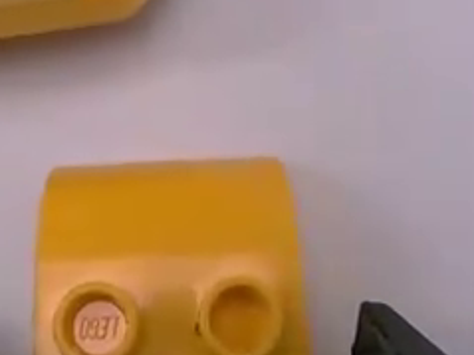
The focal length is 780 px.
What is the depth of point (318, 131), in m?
0.12
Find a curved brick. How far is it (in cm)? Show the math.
Position in the image: (171, 236)
Edge pixels: (34, 346), (308, 346)
Span in pixels = 308 − 34 = 274 px
Actual span ≈ 3.1 cm
Depth = focal length × actual span ÷ span in pixels = 780 × 3.1 ÷ 274 = 8.8 cm
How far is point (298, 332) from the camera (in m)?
0.09
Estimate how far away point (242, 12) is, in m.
0.13
